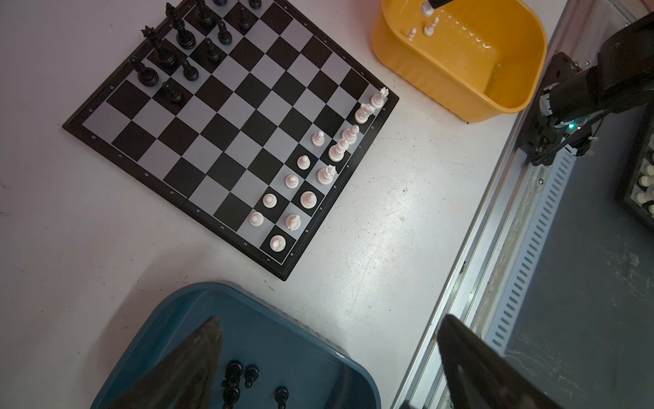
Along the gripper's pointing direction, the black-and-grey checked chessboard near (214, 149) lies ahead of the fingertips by 20.7cm.
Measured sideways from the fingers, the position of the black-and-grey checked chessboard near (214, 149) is 13.0cm to the left.
